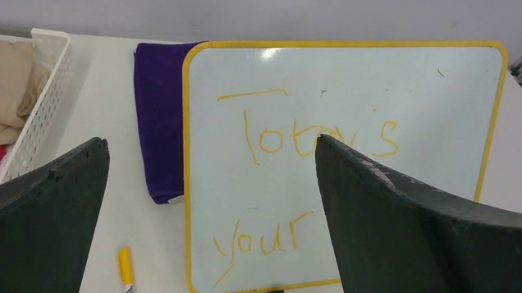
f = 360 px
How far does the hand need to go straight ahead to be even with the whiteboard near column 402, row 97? about 15.3 cm
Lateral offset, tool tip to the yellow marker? left 10.7 cm
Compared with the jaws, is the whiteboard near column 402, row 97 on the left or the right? right
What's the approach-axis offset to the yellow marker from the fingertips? about 4.5 cm
